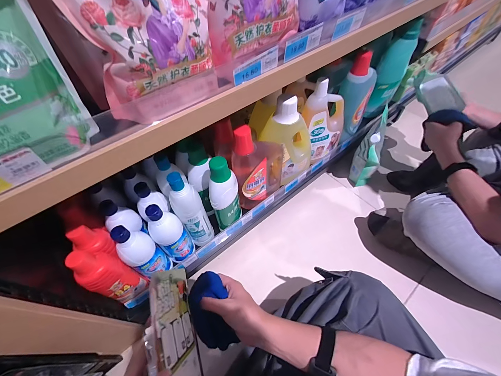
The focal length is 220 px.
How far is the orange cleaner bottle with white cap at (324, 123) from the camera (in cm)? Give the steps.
Opposite edges: (320, 78), (318, 160)
Physical span ≈ 25.1 cm
Span in pixels = sqrt((320 - 318)^2 + (160 - 78)^2) = 82 px
Depth = focal length * physical span / span in pixels = 220 * 25.1 / 82 = 67.3 cm
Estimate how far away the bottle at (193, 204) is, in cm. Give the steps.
Opposite edges: (167, 174), (210, 240)
Physical span ≈ 18.2 cm
Span in pixels = sqrt((210 - 167)^2 + (240 - 174)^2) = 79 px
Depth = focal length * physical span / span in pixels = 220 * 18.2 / 79 = 50.7 cm
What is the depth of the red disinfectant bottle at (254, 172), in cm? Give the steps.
Opposite edges: (249, 127), (242, 208)
Physical span ≈ 21.3 cm
Span in pixels = sqrt((249 - 242)^2 + (208 - 127)^2) = 81 px
Depth = focal length * physical span / span in pixels = 220 * 21.3 / 81 = 57.9 cm
